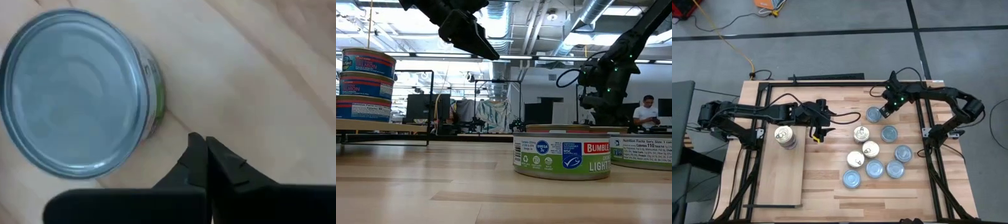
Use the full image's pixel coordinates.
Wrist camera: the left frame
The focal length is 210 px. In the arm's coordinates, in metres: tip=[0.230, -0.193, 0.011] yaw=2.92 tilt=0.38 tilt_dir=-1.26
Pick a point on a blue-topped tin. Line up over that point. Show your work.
Blue-topped tin: at (78, 94)
Where the gripper would land: (208, 140)
Offset right in the picture ~ -0.057 m
Offset up in the picture ~ 0.026 m
Picture right, in the arm's axes = (cos(yaw), sin(yaw)) = (cos(2.92), sin(2.92)) = (-0.976, 0.220)
Picture up, in the arm's axes = (-sin(yaw), cos(yaw)) = (-0.220, -0.976)
Move = offset right * picture right + offset up * picture up = -0.057 * (-0.976, 0.220) + 0.026 * (-0.220, -0.976) = (0.050, -0.038) m
New position = tip + move = (0.230, -0.193) + (0.050, -0.038) = (0.280, -0.231) m
Distance to move = sqrt(0.050**2 + (-0.038)**2) = 0.063 m
Lined up before moving (within 0.02 m)? 0.063 >= 0.02, so no
